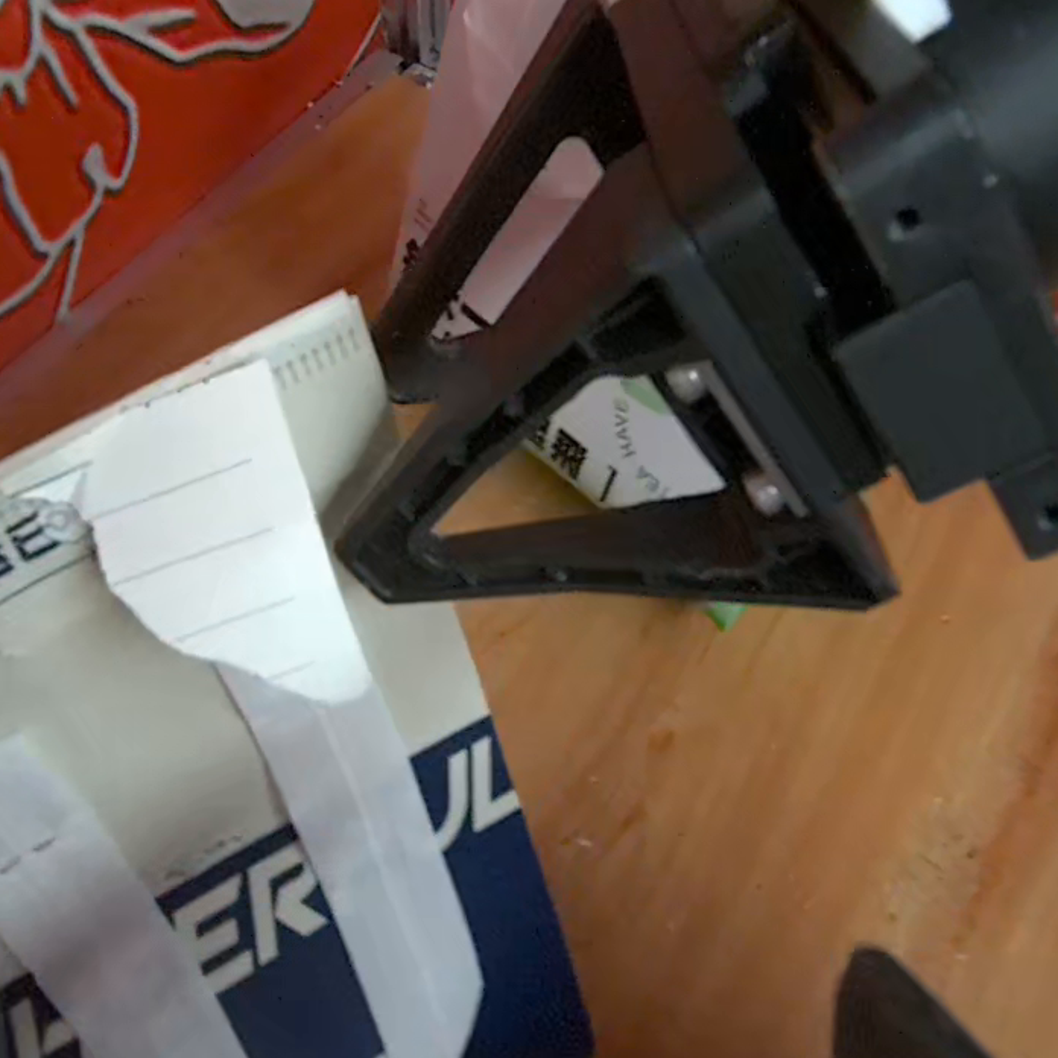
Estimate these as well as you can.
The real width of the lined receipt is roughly 1.2 inches.
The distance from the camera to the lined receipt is 5.9 inches.
